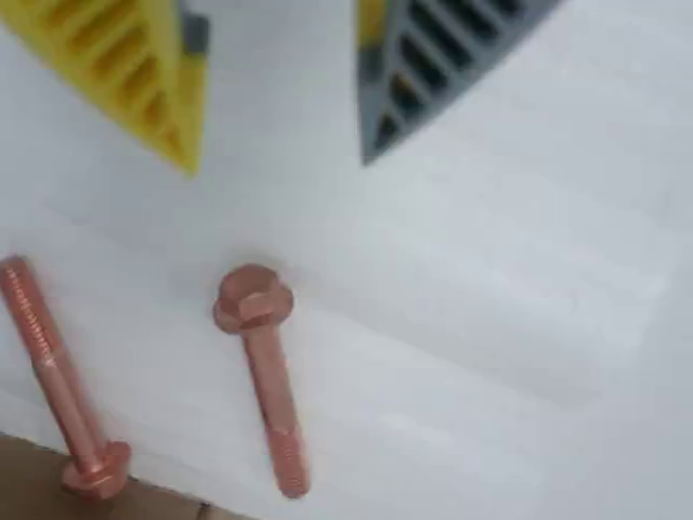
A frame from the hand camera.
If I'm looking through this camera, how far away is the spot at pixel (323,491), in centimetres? 18.9 centimetres
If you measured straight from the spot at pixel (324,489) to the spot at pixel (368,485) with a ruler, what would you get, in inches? 0.7 inches
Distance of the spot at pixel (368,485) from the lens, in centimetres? 18.8 centimetres
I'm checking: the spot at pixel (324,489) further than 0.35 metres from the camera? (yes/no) no
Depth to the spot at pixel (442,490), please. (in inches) 7.4 inches
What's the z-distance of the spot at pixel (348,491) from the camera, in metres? 0.189 metres
